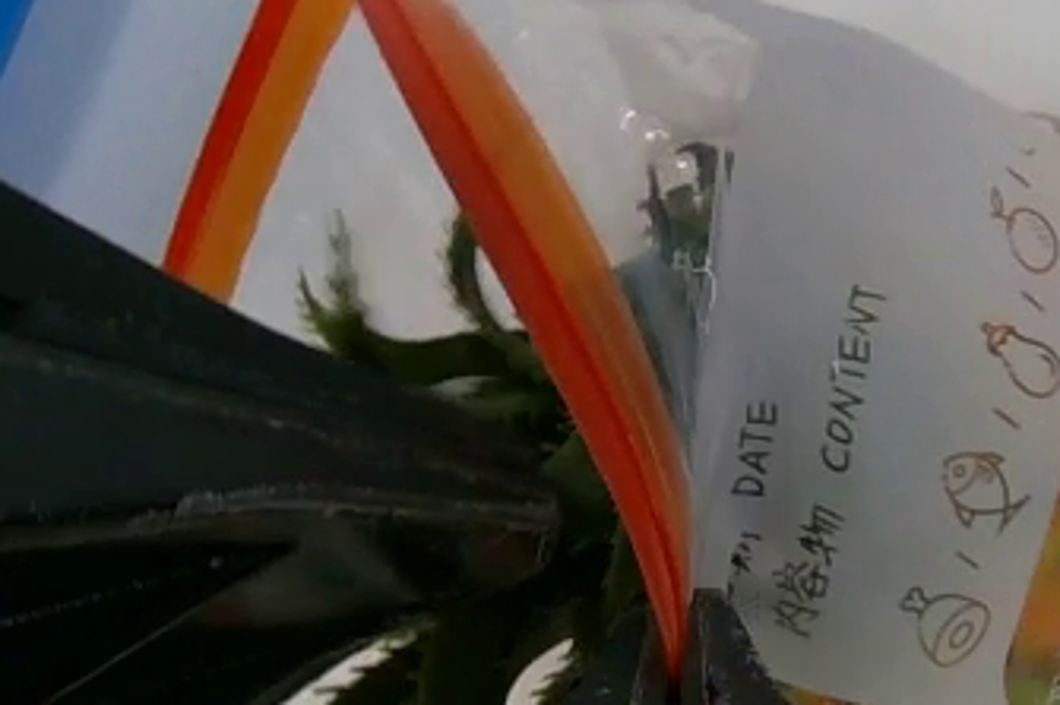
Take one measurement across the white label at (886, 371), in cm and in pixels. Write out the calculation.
Actual span ≈ 8.5 cm
Edge pixels: (832, 695), (936, 72)
Span in the image = sqrt((936 - 832)^2 + (695 - 72)^2) = 632 px
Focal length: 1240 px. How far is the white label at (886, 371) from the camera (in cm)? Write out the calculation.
Depth = focal length * actual span / span in the image = 1240 * 8.5 / 632 = 16.7 cm
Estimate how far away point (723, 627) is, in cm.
12.9
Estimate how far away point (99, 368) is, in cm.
9.6
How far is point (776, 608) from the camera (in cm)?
15.8
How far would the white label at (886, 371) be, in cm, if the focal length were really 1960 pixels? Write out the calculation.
Depth = focal length * actual span / span in the image = 1960 * 8.5 / 632 = 26.4 cm
